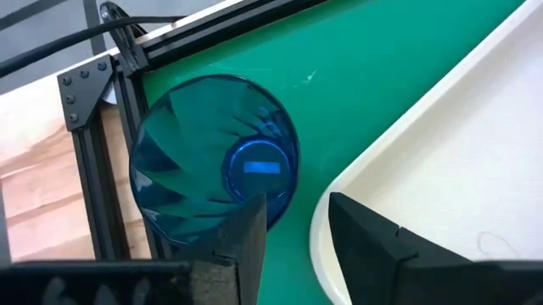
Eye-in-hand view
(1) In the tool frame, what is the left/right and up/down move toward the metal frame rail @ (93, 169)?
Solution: 17.7cm to the left / 4.3cm down.
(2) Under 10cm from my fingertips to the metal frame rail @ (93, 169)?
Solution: Nope.
